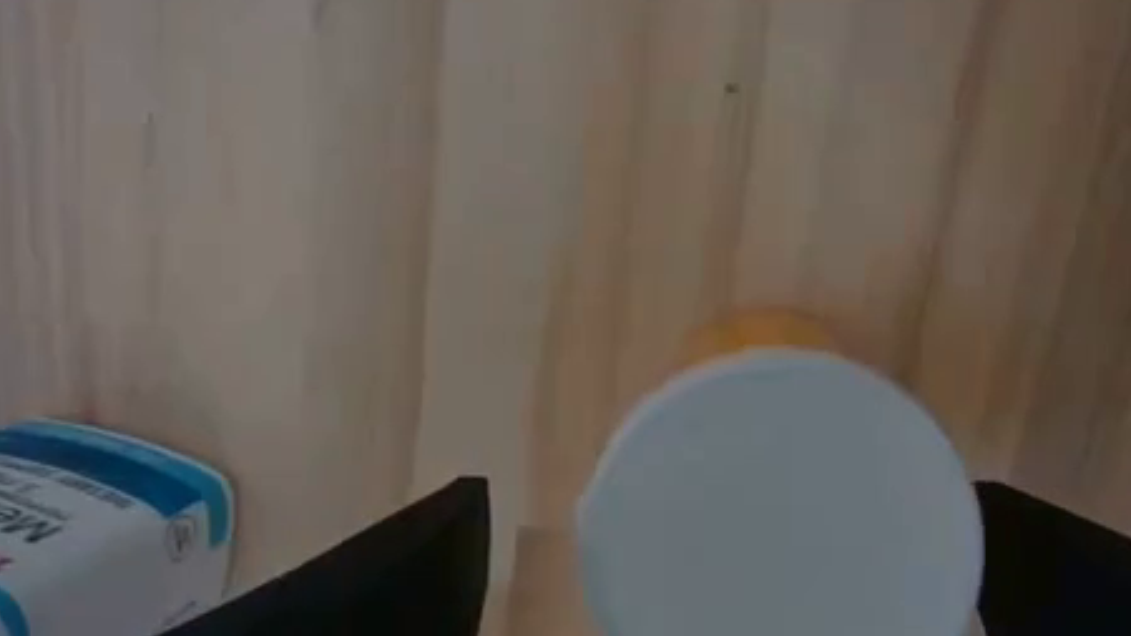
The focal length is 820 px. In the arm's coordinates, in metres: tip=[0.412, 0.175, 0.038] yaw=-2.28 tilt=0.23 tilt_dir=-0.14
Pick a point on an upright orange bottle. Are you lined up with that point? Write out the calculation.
Upright orange bottle: at (782, 534)
Where the gripper would land: (744, 523)
Gap right in the image ≈ 0.005 m
Gap up in the image ≈ 0.007 m
Image right, in the arm's axes = (cos(yaw), sin(yaw)) = (cos(-2.28), sin(-2.28)) = (-0.651, -0.759)
Image up, in the arm's axes = (-sin(yaw), cos(yaw)) = (0.759, -0.651)
Move = gap right × image right + gap up × image up = 0.005 × (-0.651, -0.759) + 0.007 × (0.759, -0.651) = (0.002, -0.008) m
Target = tip + move = (0.412, 0.175) + (0.002, -0.008) = (0.414, 0.167) m
Length of the move = √(0.002² + (-0.008)²) = 0.008 m
Lined up (within 0.02 m)? 0.008 < 0.02, so yes
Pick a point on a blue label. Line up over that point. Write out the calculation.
Blue label: at (36, 539)
Where the gripper would land: (744, 523)
Gap right in the image ≈ -0.112 m
Gap up in the image ≈ -0.008 m
Image right, in the arm's axes = (cos(yaw), sin(yaw)) = (cos(-2.28), sin(-2.28)) = (-0.651, -0.759)
Image up, in the arm's axes = (-sin(yaw), cos(yaw)) = (0.759, -0.651)
Move = gap right × image right + gap up × image up = -0.112 × (-0.651, -0.759) + (-0.008) × (0.759, -0.651) = (0.067, 0.090) m
Target = tip + move = (0.412, 0.175) + (0.067, 0.090) = (0.479, 0.265) m
Length of the move = √(0.067² + 0.090²) = 0.112 m
Already lined up (within 0.02 m)? 0.112 ≥ 0.02, so no
